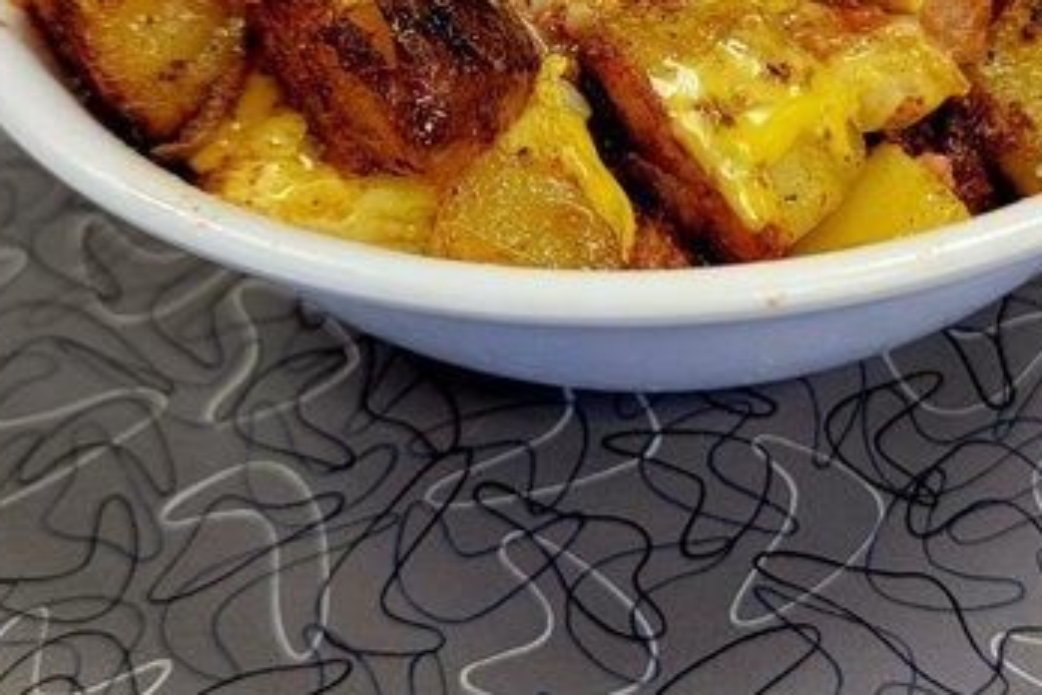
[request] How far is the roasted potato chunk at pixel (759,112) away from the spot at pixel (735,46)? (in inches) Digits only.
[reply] 0.4
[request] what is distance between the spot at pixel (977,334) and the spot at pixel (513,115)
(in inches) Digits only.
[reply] 2.6
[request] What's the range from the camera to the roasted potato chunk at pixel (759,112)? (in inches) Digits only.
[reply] 10.3
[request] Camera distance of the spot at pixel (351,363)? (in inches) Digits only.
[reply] 11.7
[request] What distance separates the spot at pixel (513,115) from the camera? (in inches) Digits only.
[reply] 10.6
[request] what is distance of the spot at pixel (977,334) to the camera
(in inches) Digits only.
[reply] 11.7
